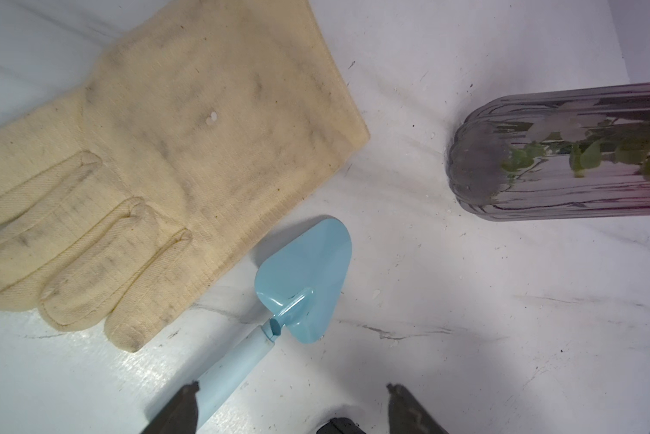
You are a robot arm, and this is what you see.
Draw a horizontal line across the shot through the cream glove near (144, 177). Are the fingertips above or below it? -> In the shot, the fingertips are below the cream glove near (144, 177).
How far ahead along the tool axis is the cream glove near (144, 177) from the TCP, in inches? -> Roughly 4.2 in.
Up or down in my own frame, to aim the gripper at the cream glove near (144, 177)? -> You'd move up.
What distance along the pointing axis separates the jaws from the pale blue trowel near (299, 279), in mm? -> 106 mm ahead.
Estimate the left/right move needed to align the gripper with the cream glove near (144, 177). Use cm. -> 9.1 cm to the left, more or less.
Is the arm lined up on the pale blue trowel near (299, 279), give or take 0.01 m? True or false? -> False.
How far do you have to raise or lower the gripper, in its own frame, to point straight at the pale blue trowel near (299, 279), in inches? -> You'd move 1.1 in down.
